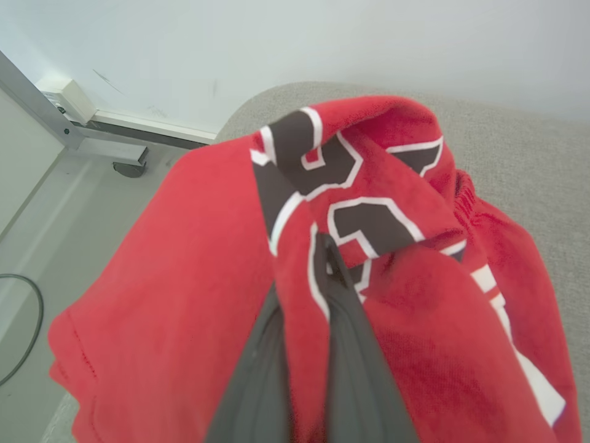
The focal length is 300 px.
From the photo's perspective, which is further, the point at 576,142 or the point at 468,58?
the point at 468,58

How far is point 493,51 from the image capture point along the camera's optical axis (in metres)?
0.324

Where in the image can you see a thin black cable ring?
(40, 313)

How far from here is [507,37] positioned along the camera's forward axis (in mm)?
309

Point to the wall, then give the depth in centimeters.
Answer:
(404, 36), 34.5 centimeters

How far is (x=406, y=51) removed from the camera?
0.357m

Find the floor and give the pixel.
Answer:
(55, 234)

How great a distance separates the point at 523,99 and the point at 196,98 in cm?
48.8

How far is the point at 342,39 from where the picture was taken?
14.65 inches

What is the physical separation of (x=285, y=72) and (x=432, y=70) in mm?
199

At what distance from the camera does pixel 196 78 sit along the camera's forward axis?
49.2 centimetres

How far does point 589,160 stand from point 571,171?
23mm

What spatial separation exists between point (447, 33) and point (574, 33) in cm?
12.5

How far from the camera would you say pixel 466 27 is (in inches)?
12.47

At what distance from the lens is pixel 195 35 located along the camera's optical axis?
432 mm

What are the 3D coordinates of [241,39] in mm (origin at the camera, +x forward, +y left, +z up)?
(415, 72, 250)

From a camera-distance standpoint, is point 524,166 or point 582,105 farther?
point 582,105

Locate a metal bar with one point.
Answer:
(5,74)

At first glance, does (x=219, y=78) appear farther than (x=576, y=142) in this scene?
Yes

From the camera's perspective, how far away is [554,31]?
29.0 centimetres

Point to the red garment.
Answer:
(190, 277)

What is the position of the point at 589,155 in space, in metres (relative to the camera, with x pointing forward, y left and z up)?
(0.214, -0.230, 0.052)
